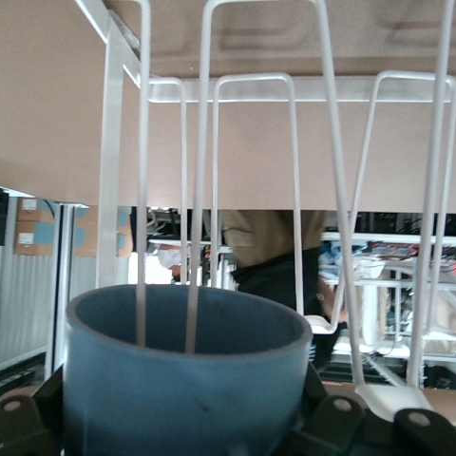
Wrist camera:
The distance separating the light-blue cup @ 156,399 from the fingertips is 3.4 inches.
